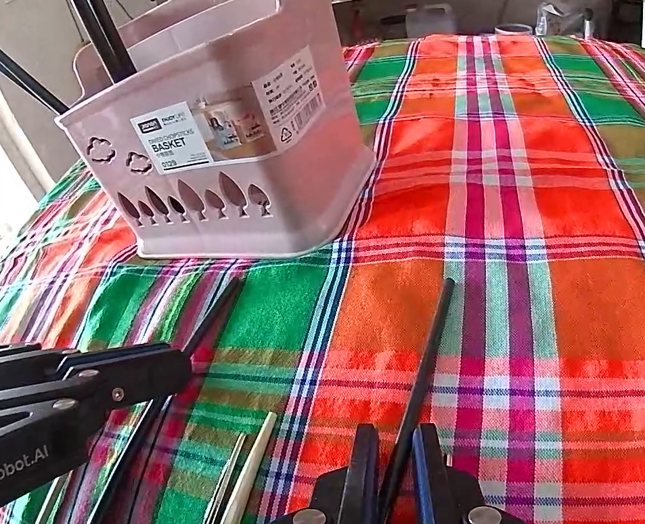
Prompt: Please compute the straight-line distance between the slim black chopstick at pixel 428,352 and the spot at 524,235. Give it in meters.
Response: Roughly 0.071 meters in a straight line.

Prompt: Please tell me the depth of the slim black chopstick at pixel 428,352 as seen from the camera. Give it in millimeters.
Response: 139 millimeters from the camera.

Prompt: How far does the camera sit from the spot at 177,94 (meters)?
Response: 0.159 meters from the camera.

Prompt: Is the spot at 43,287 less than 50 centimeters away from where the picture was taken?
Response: Yes.

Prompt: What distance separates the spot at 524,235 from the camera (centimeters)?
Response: 16.3 centimeters, roughly.

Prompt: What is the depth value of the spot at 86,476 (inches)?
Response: Looks like 5.8 inches.

